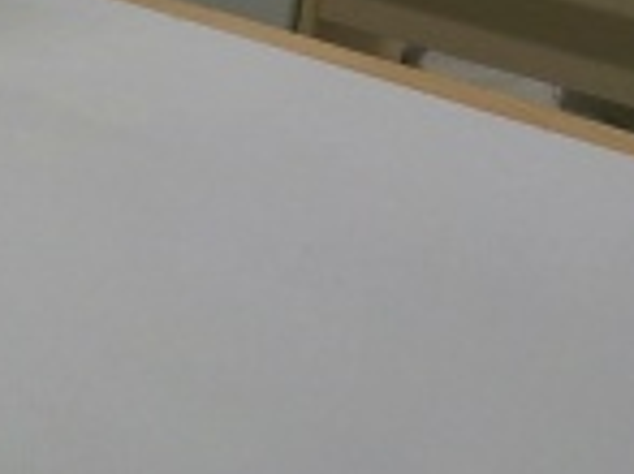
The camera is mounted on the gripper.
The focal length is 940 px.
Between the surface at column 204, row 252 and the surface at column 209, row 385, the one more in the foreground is the surface at column 209, row 385.
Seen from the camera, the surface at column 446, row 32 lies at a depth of 1.531 metres.
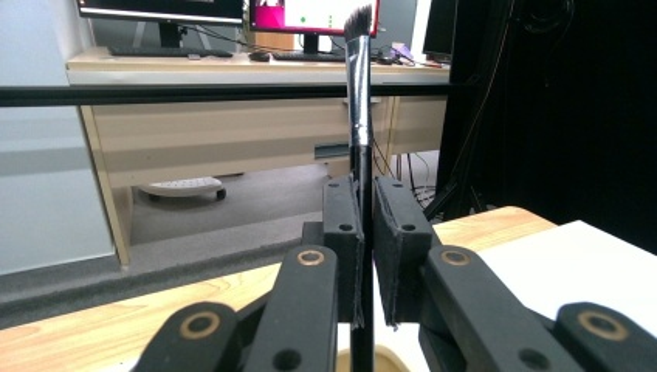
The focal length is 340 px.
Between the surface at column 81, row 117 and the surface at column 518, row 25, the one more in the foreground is the surface at column 81, row 117.
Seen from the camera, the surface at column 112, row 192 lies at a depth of 1.198 metres.
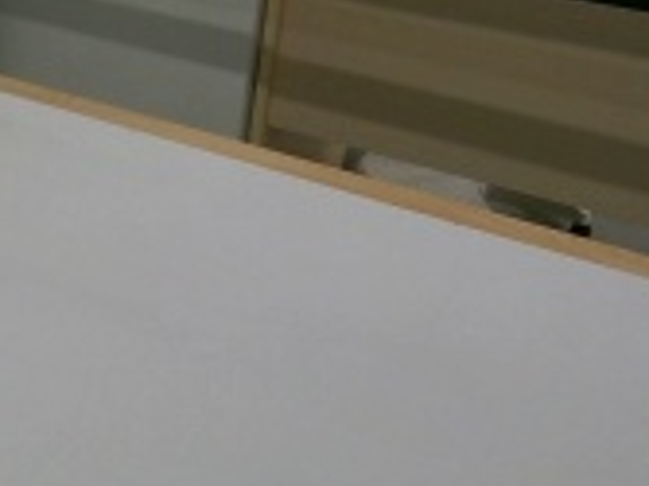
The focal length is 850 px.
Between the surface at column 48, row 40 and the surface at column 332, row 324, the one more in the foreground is the surface at column 332, row 324.
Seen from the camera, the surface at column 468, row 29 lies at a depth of 1.451 metres.
